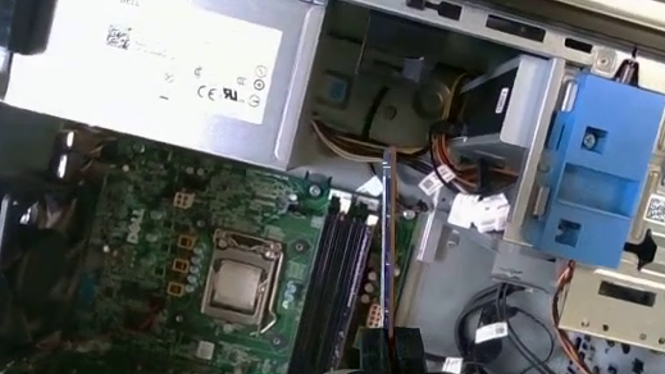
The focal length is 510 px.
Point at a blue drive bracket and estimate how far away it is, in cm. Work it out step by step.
Location: (601, 140)
Edge pixels: (569, 258), (617, 84)
Size in the image = sqrt((617 - 569)**2 + (258 - 84)**2) = 180 px
Physical size ~ 8.0 cm
Distance = focal length * physical size / size in the image = 510 * 8.0 / 180 = 22.7 cm
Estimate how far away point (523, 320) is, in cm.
40.9
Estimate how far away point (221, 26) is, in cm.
22.4
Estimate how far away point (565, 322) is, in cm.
24.2
